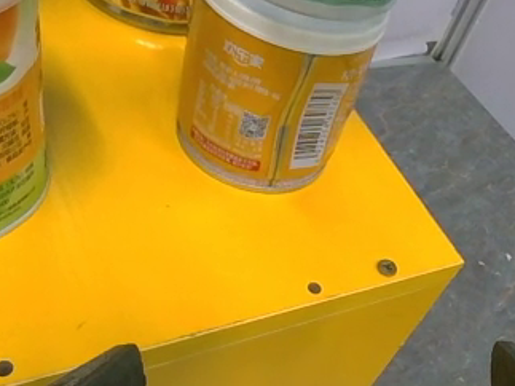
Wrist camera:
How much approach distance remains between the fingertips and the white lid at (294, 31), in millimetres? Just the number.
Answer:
96
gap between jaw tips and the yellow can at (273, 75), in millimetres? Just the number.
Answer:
99
